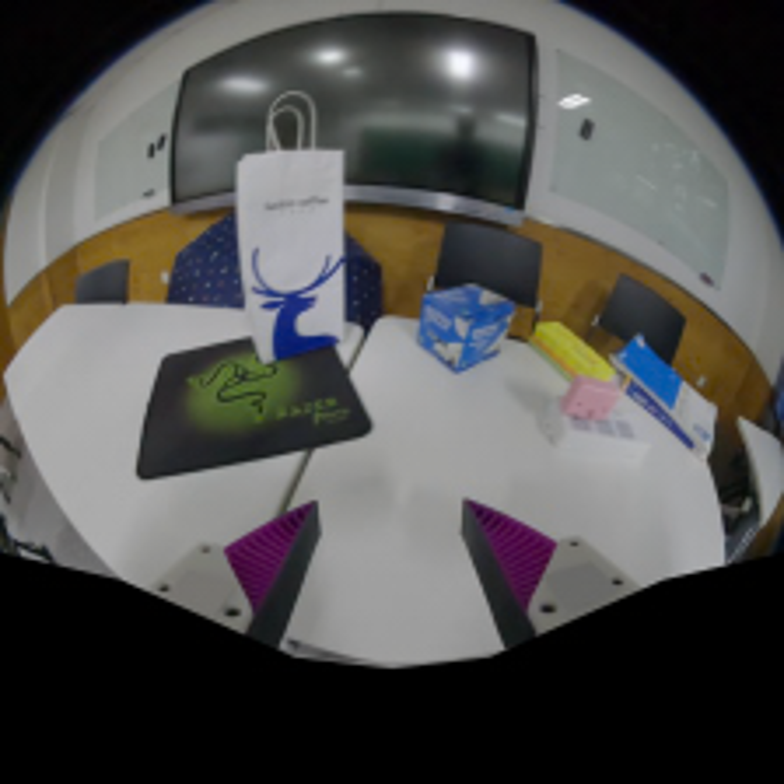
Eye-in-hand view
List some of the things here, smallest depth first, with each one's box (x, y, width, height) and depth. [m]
- white paper bag: [238, 150, 108, 214], 0.288 m
- pink object: [560, 374, 60, 46], 0.304 m
- white box: [539, 399, 112, 63], 0.320 m
- black mouse pad: [136, 340, 235, 140], 0.330 m
- blue cardboard box: [420, 284, 94, 87], 0.386 m
- yellow box: [528, 322, 88, 60], 0.470 m
- black chair: [434, 224, 108, 94], 1.083 m

